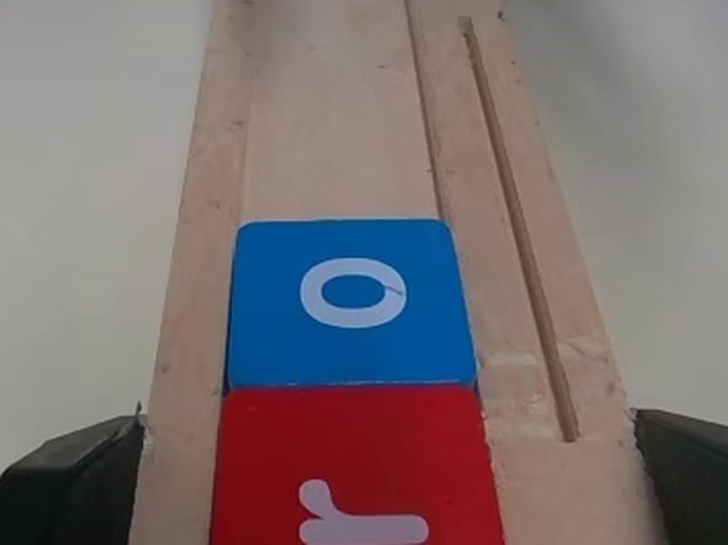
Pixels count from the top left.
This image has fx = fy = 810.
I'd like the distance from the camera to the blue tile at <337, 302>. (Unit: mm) 108 millimeters
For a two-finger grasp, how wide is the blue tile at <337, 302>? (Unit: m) 0.031 meters
